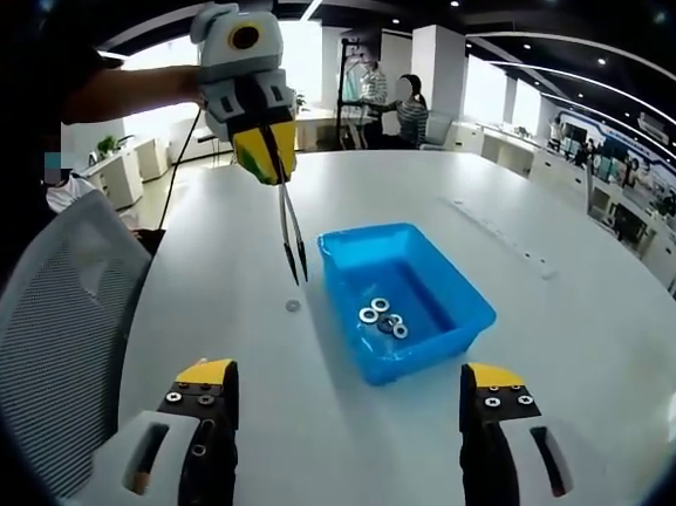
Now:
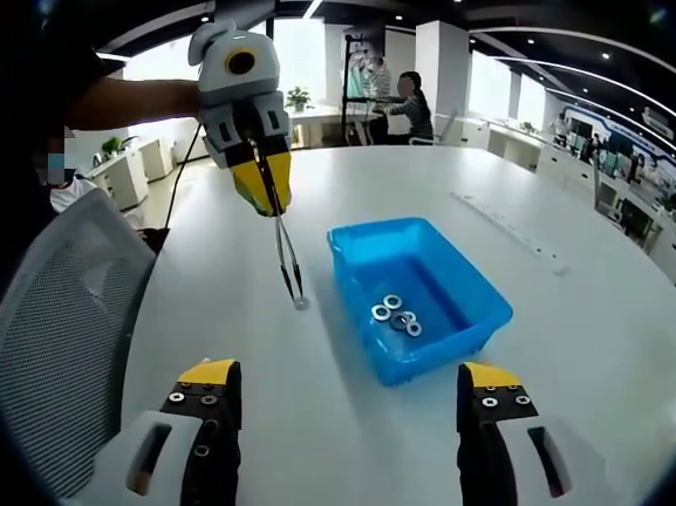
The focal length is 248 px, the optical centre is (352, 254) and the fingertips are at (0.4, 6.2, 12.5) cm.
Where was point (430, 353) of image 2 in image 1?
[415, 353]
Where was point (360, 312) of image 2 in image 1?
[348, 314]
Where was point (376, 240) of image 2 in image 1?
[366, 245]
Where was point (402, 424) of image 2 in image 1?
[389, 423]
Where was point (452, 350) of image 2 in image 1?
[437, 351]
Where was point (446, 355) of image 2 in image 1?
[432, 356]
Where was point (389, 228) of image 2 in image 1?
[378, 234]
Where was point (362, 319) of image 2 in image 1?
[350, 321]
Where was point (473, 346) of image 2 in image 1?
[458, 347]
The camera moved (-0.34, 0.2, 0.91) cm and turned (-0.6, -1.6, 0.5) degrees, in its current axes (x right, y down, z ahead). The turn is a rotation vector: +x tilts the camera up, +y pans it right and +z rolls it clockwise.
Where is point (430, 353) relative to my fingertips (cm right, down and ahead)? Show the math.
In image 1: (415, 353)
Lens distortion: small
Without the rotation = (415, 353) rotated by (0.6, 1.6, -0.5) degrees = (423, 350)
Shift in x = 423 − 430 = -7 px, too small to triangulate
Depth by eye ≈ 14.9 cm
Right of the camera ≈ 5.1 cm
Down from the camera ≈ 6.5 cm
Offset = (right, down, depth) − fingertips = (5.1, 6.5, 14.9) − (0.4, 6.2, 12.5) = (4.7, 0.3, 2.4) cm
Between the fingers? no
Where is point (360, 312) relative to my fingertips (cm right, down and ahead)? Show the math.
In image 1: (348, 314)
Lens distortion: small
Without the rotation = (348, 314) rotated by (0.6, 1.6, -0.5) degrees = (355, 311)
Shift in x = 355 − 360 = -5 px, too small to triangulate
Depth by eye ≈ 20.0 cm
Right of the camera = (x − centre x) × depth ÷ focal length = (360 − 352) × 20.0 ÷ 248 = 0.6 cm
Down from the camera = (y − centre y) × depth ÷ focal length = (312 − 254) × 20.0 ÷ 248 = 4.7 cm
Offset = (right, down, depth) − fingertips = (0.6, 4.7, 20.0) − (0.4, 6.2, 12.5) = (0.2, -1.5, 7.5) cm
Between the fingers? no
